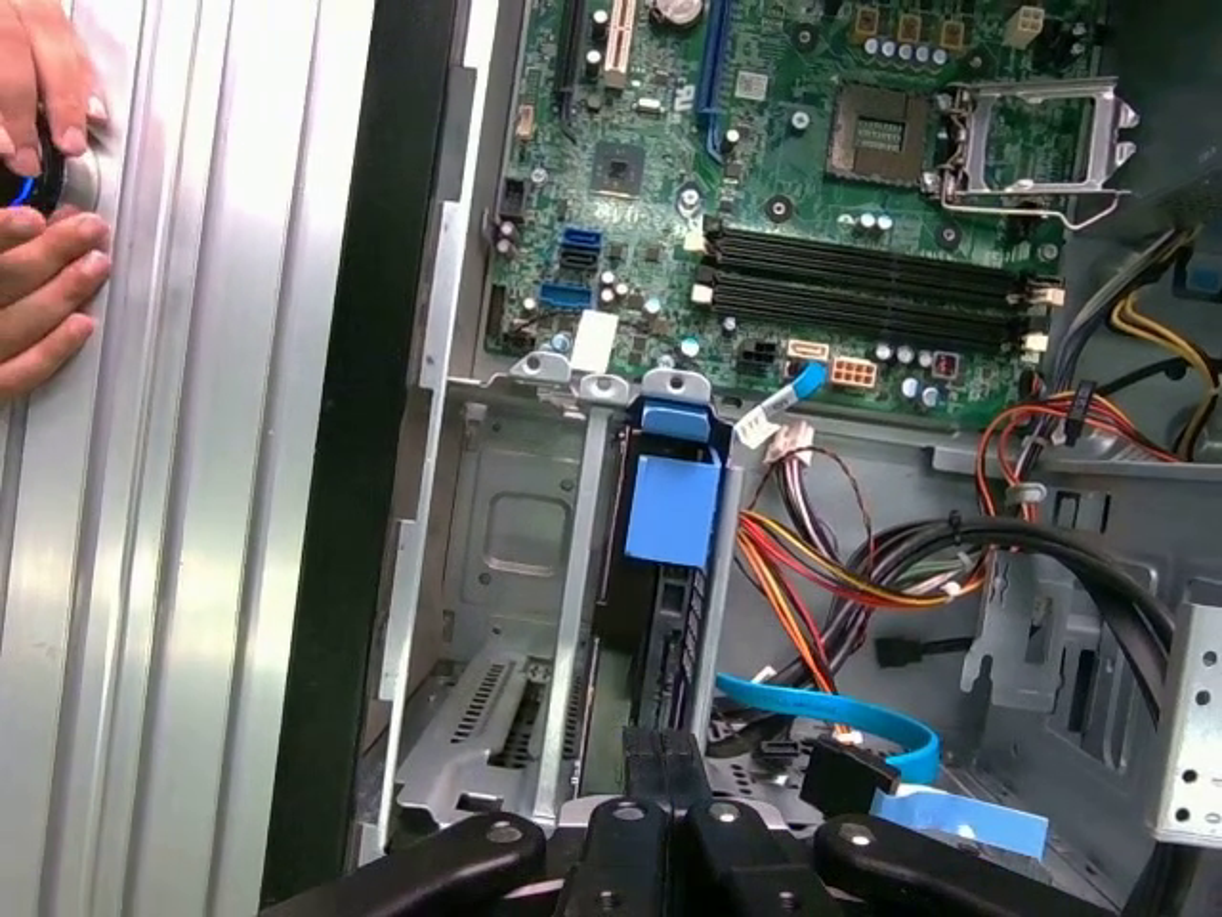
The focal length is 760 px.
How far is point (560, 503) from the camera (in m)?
0.35
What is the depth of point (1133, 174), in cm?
30.2
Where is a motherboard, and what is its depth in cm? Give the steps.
Pixel: (732, 172)
Edge pixels: (511, 141), (1056, 218)
Span in pixels = sqrt((1056 - 511)**2 + (218 - 141)**2) = 550 px
Physical span ~ 24.1 cm
Depth = focal length * physical span / span in pixels = 760 * 24.1 / 550 = 33.3 cm
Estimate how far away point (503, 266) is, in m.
0.33
